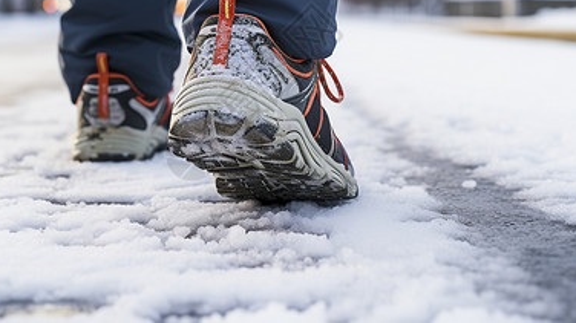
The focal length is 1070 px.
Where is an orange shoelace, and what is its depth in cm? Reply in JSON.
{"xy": [334, 78], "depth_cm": 113.4}
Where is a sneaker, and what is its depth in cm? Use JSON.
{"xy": [258, 117], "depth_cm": 94.2}
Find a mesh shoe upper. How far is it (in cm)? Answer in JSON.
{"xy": [270, 74], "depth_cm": 98.5}
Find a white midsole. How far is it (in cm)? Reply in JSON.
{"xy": [256, 110], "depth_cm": 94.3}
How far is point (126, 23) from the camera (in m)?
1.338
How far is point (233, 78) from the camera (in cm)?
95.6
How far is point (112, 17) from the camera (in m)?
1.336
